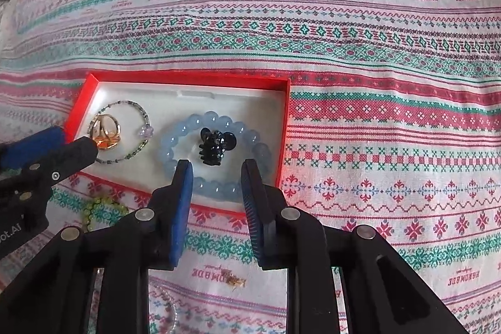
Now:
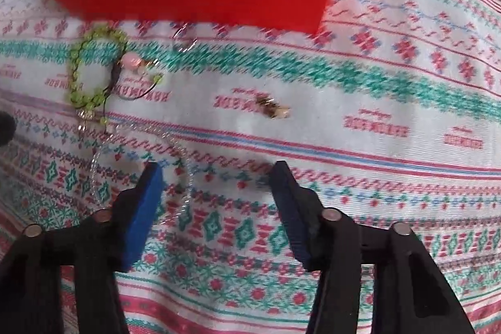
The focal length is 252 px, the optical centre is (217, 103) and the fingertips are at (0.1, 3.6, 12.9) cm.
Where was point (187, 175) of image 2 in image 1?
[173, 313]
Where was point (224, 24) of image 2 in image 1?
[202, 212]
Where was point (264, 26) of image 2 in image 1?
[232, 216]
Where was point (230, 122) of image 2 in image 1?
[203, 286]
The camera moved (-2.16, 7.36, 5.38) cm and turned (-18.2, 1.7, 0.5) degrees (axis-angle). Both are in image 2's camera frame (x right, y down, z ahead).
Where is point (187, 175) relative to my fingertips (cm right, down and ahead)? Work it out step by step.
Match in image 1: (173, 313)
Lens distortion: too large to triangulate
Depth by eye ≈ 13.4 cm
Right of the camera ≈ -1.6 cm
Down from the camera ≈ 4.0 cm
From the fingertips = (right, down, depth) - fingertips = (-1.6, 4.0, 13.4) - (0.1, 3.6, 12.9) = (-1.7, 0.4, 0.5) cm
Would closing now pinch that exact spot? yes
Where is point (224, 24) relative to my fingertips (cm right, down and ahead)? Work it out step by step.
Match in image 1: (202, 212)
Lens distortion: too large to triangulate
Depth by eye ≈ 14.9 cm
Right of the camera ≈ 0.5 cm
Down from the camera ≈ -4.9 cm
From the fingertips = (right, down, depth) - fingertips = (0.5, -4.9, 14.9) - (0.1, 3.6, 12.9) = (0.4, -8.5, 2.0) cm
Would closing now pinch that exact spot? no
